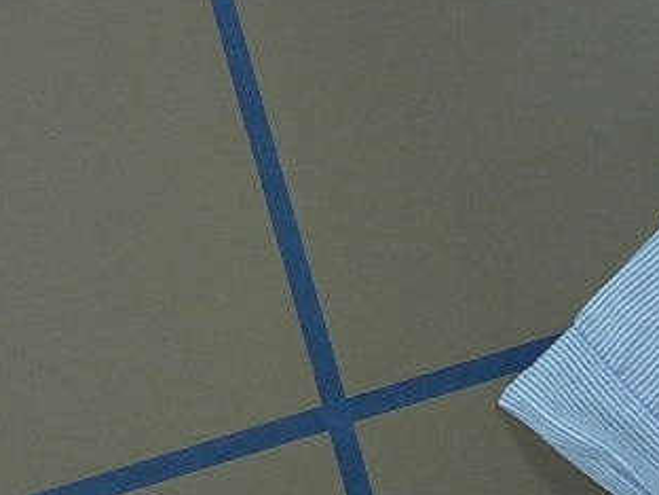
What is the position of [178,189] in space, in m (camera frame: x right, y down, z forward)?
(-0.063, -0.024, 0.421)

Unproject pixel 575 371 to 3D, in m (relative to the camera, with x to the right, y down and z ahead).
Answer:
(0.096, 0.048, 0.378)

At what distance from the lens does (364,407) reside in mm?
390

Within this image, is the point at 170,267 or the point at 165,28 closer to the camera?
the point at 170,267

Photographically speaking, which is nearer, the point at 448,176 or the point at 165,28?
the point at 448,176

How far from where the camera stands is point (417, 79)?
0.421 m

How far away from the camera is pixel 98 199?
0.424 metres

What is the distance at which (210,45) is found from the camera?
43.6cm

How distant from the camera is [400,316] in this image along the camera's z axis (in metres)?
0.397

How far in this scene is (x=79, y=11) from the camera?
447 mm

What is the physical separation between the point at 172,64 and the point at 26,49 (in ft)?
0.215

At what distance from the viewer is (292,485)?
38.6 cm

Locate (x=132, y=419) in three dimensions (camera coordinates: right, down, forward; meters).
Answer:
(-0.078, 0.068, 0.399)

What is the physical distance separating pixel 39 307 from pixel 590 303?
22.5 centimetres

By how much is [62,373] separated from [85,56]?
139 mm

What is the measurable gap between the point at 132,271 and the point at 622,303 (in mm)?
200

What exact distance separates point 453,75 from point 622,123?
0.075 meters

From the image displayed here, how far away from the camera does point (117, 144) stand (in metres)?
0.429

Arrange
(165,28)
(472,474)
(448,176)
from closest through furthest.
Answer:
(472,474) < (448,176) < (165,28)

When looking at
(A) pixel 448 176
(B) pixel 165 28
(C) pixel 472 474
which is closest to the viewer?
(C) pixel 472 474

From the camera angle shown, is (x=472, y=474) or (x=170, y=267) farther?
(x=170, y=267)

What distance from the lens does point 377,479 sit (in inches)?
15.07
